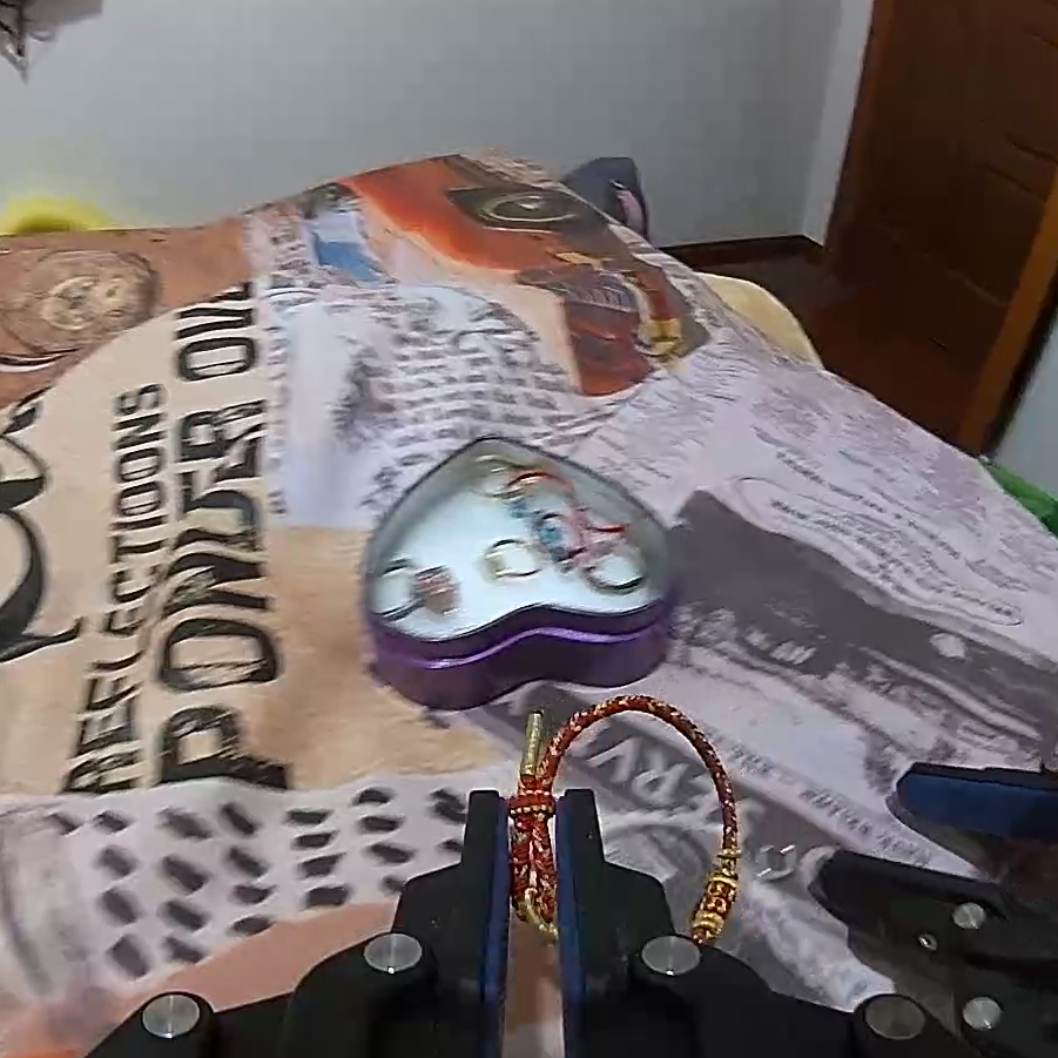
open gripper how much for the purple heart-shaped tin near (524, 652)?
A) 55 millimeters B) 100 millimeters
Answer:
B)
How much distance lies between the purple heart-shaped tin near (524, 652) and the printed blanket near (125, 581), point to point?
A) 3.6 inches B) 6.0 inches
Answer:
B)
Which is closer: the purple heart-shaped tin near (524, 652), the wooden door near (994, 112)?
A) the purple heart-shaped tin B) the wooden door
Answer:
A)
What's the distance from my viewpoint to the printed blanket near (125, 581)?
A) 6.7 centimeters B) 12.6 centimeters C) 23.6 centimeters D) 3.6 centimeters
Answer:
C)
